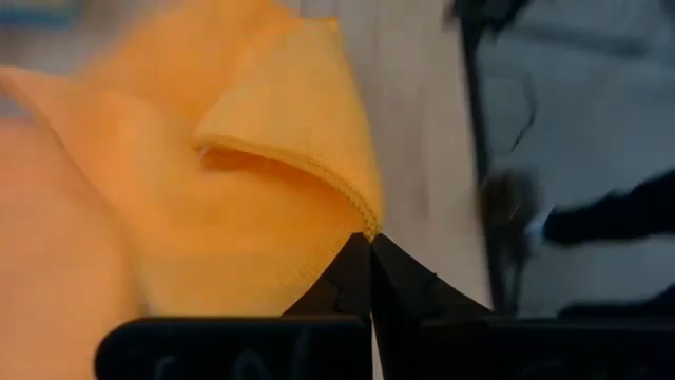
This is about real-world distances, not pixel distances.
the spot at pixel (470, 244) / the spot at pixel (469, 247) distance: 0.4 centimetres
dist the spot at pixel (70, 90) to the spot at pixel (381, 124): 29.6 centimetres
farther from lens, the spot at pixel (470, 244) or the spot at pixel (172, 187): The spot at pixel (470, 244)
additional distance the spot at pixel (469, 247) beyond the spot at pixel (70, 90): 7.7 centimetres
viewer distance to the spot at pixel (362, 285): 7.1 centimetres
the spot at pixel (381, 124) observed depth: 38.9 centimetres
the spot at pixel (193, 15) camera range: 35.7 centimetres
